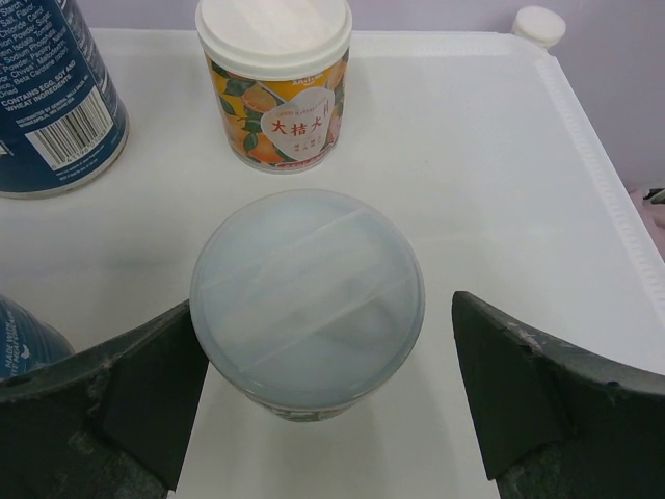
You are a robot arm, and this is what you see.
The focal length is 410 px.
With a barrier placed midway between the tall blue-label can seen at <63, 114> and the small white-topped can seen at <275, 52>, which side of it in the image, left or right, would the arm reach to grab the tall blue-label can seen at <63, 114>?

left

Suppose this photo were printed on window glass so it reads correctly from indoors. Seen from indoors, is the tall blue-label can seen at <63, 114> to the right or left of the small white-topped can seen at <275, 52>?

left

